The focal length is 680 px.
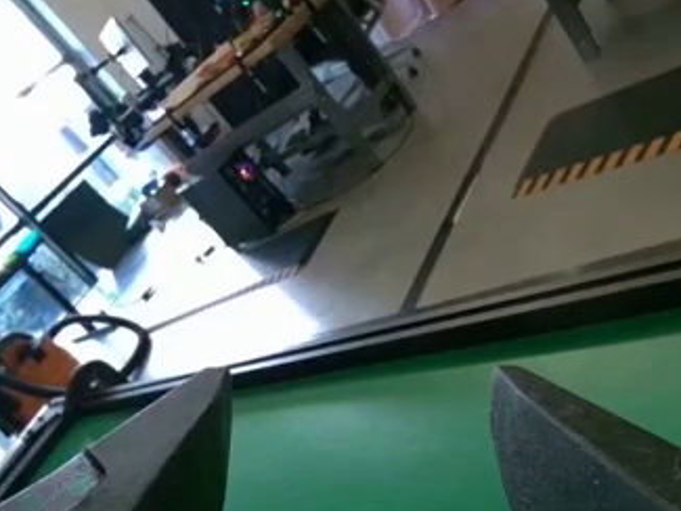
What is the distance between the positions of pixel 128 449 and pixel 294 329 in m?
2.29

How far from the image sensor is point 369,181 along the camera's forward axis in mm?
3090

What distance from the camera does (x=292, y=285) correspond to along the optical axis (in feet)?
8.78

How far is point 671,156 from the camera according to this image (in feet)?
6.27

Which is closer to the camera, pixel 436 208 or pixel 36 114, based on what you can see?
pixel 436 208

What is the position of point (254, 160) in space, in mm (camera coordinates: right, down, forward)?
(-426, -465, 3344)

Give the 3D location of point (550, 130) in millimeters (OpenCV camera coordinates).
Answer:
(746, -443, 2484)

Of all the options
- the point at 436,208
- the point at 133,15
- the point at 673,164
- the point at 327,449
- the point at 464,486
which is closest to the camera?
the point at 464,486

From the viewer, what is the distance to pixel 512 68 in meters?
3.11

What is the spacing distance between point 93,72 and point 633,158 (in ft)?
9.81

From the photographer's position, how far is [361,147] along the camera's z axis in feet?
10.27

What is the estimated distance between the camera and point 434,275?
7.084 feet

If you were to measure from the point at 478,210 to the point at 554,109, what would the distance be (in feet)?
1.87

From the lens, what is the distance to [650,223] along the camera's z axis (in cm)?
174.2

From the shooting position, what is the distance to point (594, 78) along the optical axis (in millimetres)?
2597

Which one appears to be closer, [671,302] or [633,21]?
[671,302]

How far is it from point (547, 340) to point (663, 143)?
184.0cm

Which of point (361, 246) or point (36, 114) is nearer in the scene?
point (361, 246)

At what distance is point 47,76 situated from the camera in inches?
165.73

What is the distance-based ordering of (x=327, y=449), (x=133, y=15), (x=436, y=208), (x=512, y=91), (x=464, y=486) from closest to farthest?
(x=464, y=486) < (x=327, y=449) < (x=436, y=208) < (x=512, y=91) < (x=133, y=15)

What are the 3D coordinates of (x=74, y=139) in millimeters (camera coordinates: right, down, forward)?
(-1671, -727, 4212)

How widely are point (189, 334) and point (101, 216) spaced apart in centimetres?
146.8

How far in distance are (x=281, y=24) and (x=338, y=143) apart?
985 millimetres
